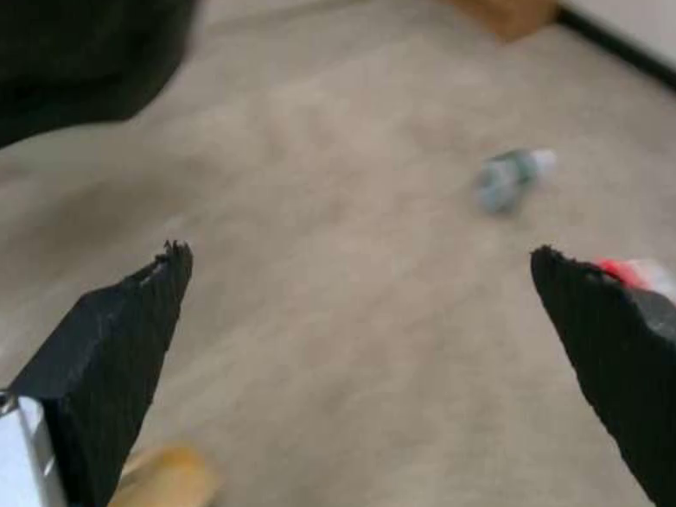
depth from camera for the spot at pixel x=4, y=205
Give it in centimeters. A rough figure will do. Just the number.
48

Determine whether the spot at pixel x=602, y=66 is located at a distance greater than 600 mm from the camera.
Yes

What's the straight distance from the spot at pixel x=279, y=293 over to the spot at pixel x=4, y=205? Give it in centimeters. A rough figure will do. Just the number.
33

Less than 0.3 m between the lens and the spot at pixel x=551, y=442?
No

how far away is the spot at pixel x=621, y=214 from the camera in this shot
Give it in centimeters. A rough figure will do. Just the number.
75

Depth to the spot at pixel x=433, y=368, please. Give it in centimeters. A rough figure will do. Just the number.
48

